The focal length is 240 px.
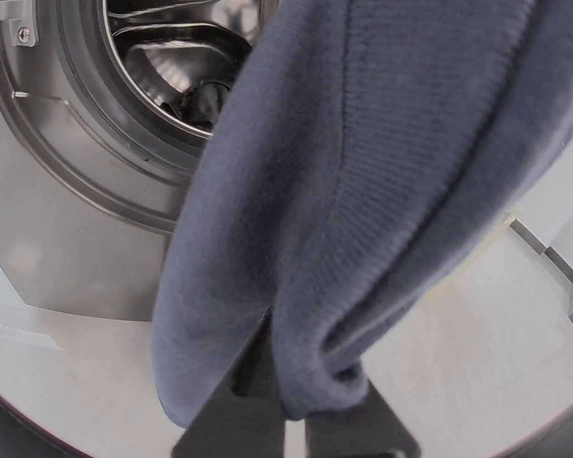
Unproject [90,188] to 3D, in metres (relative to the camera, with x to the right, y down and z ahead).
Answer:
(-0.179, -0.028, 0.179)

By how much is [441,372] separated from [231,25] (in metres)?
0.86

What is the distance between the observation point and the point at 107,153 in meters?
0.16

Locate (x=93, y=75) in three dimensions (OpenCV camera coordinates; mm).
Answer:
(-142, -103, 120)

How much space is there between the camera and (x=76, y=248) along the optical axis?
0.22 metres

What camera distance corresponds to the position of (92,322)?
324 millimetres

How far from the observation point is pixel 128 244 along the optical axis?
234 millimetres

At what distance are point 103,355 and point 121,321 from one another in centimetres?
6.3

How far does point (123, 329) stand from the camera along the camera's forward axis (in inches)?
13.52

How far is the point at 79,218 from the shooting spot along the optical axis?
0.633ft

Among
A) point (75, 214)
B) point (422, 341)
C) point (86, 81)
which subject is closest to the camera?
point (86, 81)

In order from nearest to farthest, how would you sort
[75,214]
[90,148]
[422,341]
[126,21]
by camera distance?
[90,148], [75,214], [126,21], [422,341]

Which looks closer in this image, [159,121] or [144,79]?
[159,121]

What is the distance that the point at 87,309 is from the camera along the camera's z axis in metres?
0.31

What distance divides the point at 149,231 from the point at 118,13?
386mm

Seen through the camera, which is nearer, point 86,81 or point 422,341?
point 86,81

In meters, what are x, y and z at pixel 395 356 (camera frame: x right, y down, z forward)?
(0.239, 0.297, 0.493)

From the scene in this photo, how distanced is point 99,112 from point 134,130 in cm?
3.1

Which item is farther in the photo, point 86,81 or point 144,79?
point 144,79

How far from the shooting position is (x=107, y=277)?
0.26 meters

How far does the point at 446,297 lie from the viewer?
0.70 m

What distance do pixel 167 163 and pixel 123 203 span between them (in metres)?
0.07

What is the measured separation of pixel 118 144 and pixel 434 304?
32.45 inches
